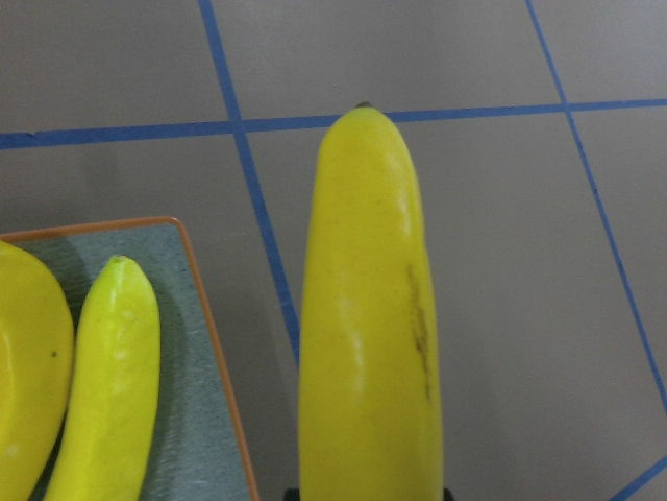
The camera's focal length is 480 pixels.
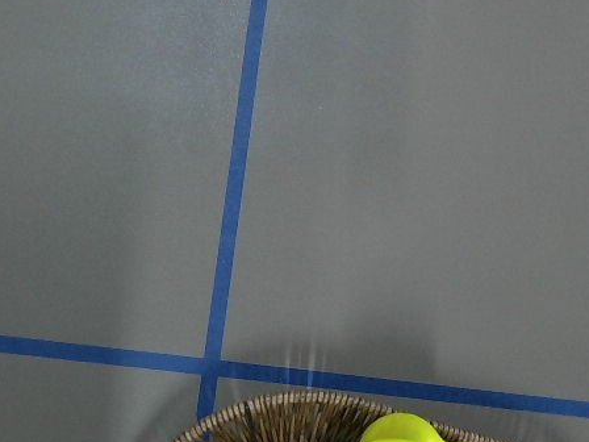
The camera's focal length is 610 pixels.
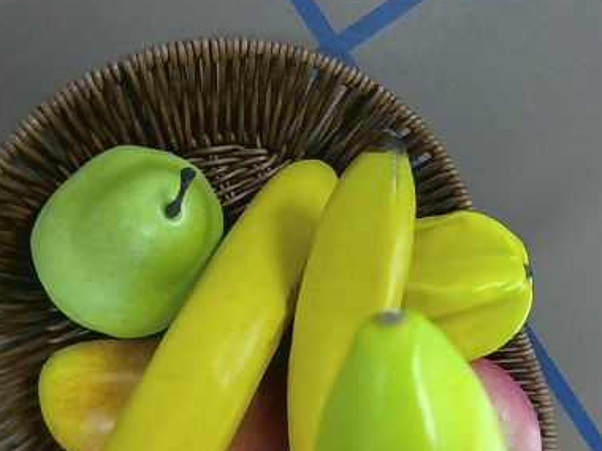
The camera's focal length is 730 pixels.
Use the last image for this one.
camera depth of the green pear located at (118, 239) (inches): 10.3
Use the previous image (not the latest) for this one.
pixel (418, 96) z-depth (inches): 15.7
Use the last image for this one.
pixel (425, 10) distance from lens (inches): 14.7
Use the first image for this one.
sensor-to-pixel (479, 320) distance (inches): 16.6
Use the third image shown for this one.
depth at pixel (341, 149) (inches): 13.6
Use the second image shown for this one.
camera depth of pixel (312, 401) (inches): 12.9
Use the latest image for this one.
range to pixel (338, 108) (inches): 13.2
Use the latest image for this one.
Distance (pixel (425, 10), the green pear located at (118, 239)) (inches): 8.1
